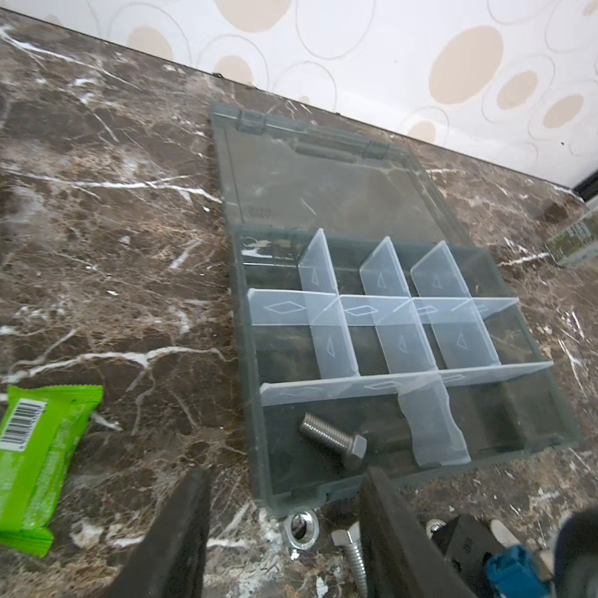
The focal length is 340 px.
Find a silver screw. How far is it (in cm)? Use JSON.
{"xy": [318, 430], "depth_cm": 25.3}
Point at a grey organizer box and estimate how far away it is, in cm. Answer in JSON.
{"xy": [384, 339], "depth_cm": 32.2}
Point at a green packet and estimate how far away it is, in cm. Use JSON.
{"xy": [16, 489], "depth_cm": 17.7}
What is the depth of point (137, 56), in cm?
41.1
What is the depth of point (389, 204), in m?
0.445
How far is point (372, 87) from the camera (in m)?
0.524
